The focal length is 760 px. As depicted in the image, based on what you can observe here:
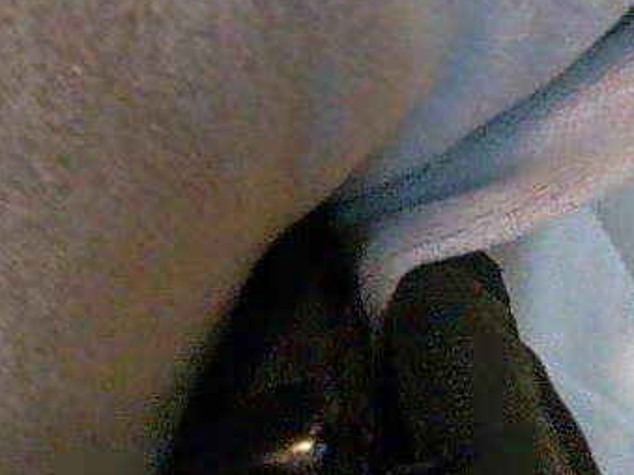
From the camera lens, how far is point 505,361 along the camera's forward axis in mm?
66

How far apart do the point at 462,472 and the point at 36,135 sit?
0.132 ft

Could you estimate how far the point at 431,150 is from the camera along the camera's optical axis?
75mm

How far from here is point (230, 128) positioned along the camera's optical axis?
0.186ft

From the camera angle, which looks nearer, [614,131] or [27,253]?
[27,253]

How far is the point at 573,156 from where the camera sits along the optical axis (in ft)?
0.248

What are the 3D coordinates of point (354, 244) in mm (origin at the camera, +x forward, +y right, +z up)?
(76, 4, -1)

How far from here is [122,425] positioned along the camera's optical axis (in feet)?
0.208

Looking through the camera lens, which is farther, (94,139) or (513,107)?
(513,107)

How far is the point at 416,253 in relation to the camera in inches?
2.91

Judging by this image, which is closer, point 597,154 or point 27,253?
point 27,253

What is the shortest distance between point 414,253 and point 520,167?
14 millimetres

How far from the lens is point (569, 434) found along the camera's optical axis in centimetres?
6.5

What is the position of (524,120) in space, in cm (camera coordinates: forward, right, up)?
(7.5, 2.0, 1.2)

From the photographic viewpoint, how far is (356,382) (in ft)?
0.219

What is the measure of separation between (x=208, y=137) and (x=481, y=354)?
30 millimetres

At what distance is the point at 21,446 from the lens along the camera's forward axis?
0.057 meters

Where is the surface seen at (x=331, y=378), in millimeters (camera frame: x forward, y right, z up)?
(63, 1, -11)
